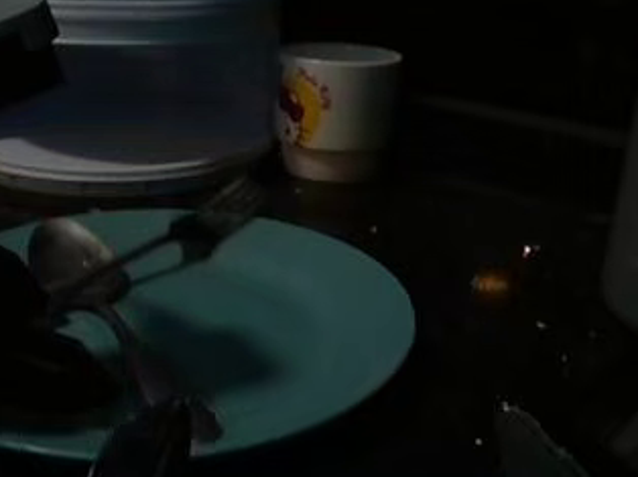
**how about pixel 271,331, is it farther than 500 mm from the camera
a: No
b: Yes**
a

**Distance of pixel 498,293 from the lens?
a: 680 mm
b: 422 mm
c: 1769 mm
d: 1097 mm**
b

**What's the z-distance of pixel 173,297 from the camera?
a: 375 mm
b: 1251 mm
c: 560 mm
d: 837 mm**
a

**Which object, pixel 202,400 or pixel 92,39, has more distance to the camera?
a: pixel 202,400
b: pixel 92,39**
b

